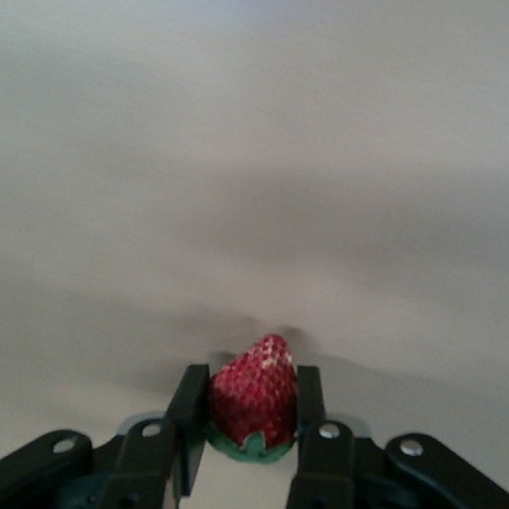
| width (the strawberry) | 3 cm. |
| the strawberry camera range | 14 cm. |
